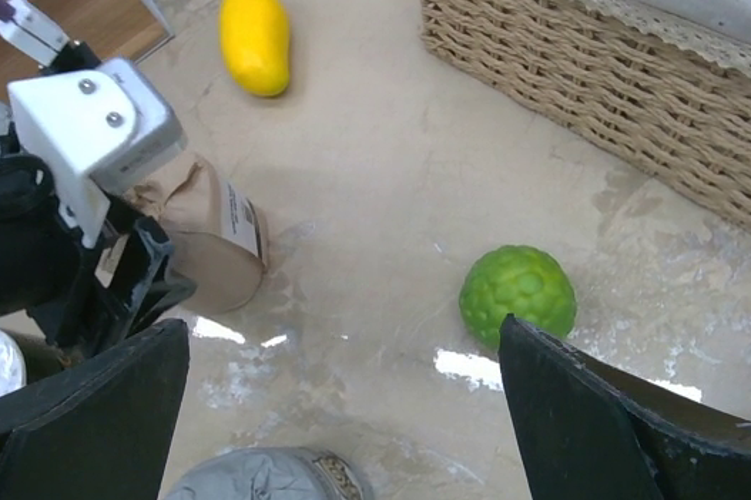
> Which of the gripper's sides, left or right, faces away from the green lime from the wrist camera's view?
Left
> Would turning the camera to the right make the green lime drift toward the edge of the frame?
No
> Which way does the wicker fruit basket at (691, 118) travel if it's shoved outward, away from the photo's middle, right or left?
Right
